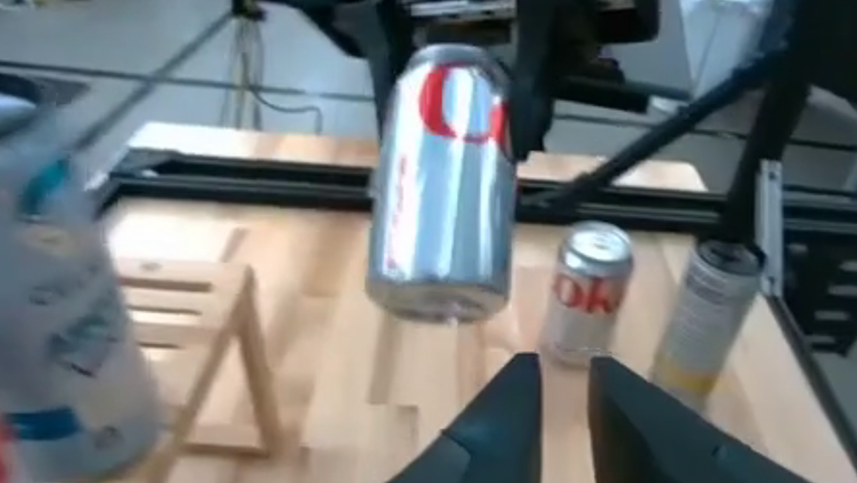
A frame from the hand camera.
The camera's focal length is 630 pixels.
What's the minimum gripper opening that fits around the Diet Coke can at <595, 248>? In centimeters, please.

5.8

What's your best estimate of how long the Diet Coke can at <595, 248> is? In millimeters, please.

129

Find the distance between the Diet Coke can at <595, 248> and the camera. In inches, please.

20.2

